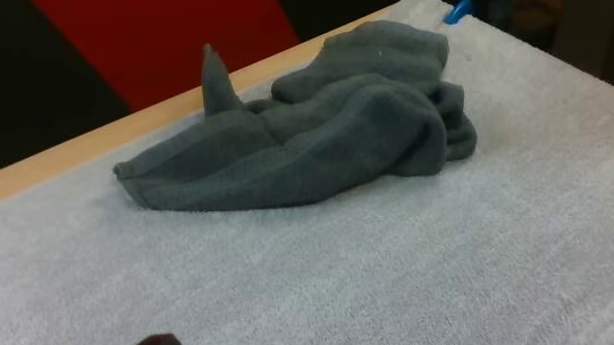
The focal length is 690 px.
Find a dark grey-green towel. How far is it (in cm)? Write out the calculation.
Position in the image: (369, 111)
Endpoints: (168, 139), (463, 94)
Size in pixels = sqrt((463 - 168)^2 + (139 - 94)^2) = 298 px
Real size ≈ 25.8 cm
Depth = focal length * real size / size in pixels = 690 * 25.8 / 298 = 59.7 cm
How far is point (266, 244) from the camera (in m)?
0.54
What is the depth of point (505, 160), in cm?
61.4
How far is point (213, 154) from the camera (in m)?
0.57
